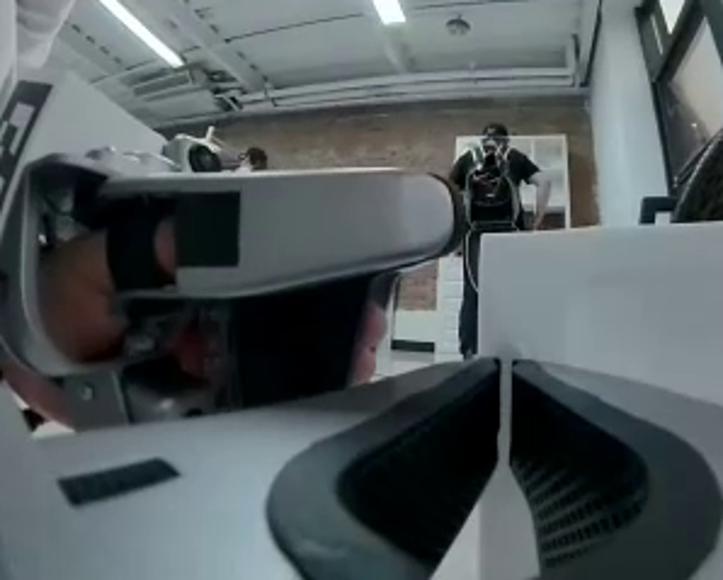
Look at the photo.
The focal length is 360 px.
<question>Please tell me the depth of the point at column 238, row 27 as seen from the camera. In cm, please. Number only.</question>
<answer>328.9</answer>
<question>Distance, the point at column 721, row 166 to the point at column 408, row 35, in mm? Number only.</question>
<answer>3570</answer>
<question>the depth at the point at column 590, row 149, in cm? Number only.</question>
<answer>269.7</answer>
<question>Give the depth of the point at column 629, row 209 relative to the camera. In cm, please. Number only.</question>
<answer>177.2</answer>
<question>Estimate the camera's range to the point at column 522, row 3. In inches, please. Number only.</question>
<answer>86.1</answer>
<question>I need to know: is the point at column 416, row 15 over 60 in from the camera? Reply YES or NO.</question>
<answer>YES</answer>
